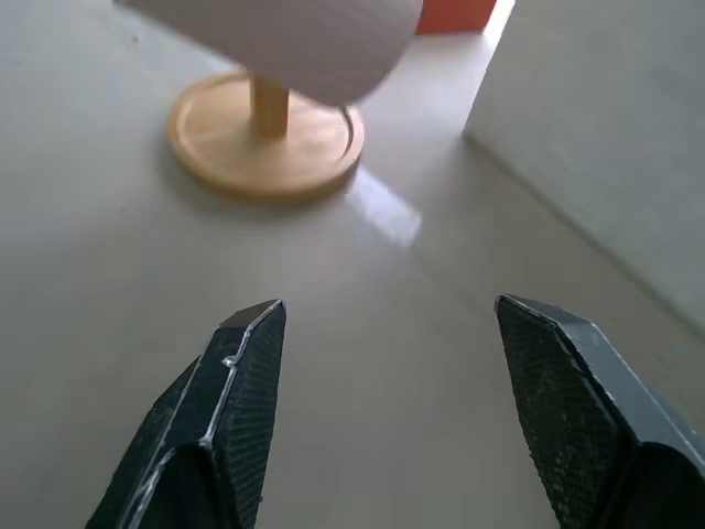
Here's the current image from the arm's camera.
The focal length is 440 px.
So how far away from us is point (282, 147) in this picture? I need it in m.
0.267 m
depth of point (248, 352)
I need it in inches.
2.9 in
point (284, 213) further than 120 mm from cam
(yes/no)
yes
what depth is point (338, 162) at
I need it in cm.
27.0 cm
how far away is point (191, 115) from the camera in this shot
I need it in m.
0.274 m
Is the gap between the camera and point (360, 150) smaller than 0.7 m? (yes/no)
yes
